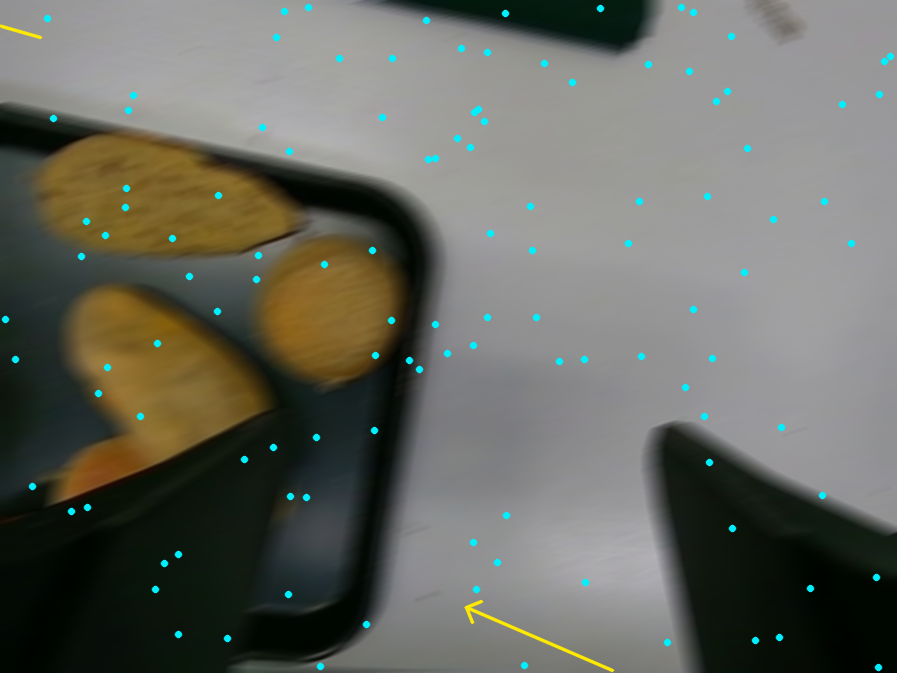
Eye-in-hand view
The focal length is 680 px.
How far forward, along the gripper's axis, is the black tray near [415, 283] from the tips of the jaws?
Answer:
About 15.4 cm.
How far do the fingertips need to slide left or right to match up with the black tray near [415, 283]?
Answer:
Left: 3.4 cm.
